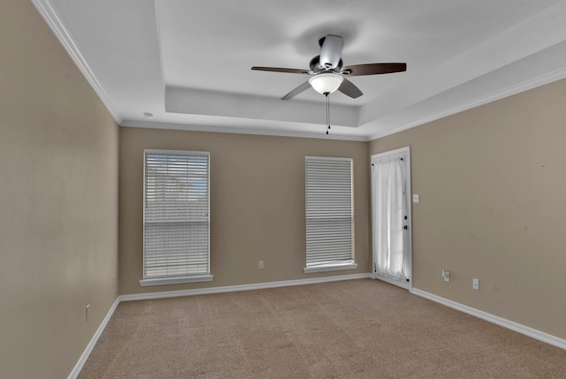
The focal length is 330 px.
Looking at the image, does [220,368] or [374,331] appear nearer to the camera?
[220,368]

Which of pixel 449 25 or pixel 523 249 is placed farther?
pixel 523 249

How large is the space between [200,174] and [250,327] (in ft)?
7.84

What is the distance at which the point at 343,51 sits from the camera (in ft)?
10.6

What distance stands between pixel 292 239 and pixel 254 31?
11.0ft

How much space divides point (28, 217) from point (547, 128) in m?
4.17

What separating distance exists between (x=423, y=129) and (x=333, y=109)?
132 centimetres

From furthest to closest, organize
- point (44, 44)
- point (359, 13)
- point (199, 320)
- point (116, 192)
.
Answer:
point (116, 192), point (199, 320), point (359, 13), point (44, 44)

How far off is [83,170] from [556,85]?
4312mm

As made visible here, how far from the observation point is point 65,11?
2030 millimetres

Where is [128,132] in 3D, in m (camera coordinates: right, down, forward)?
(-2.18, -0.80, 4.65)

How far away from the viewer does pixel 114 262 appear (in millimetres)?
4245

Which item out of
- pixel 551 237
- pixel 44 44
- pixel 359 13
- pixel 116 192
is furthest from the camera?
pixel 116 192

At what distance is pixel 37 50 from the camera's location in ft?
6.21

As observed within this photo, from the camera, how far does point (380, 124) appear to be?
490 cm

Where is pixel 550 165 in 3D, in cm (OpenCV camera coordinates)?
(252, -23, 309)

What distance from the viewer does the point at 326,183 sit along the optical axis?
5649 mm

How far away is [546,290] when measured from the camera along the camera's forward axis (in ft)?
10.1

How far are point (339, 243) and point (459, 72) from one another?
3.27 metres

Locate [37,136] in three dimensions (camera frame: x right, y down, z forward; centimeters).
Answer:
(-141, -30, 190)

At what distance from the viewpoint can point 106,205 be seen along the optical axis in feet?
12.4

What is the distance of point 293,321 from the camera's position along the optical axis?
143 inches

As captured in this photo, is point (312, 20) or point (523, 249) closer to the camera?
point (312, 20)
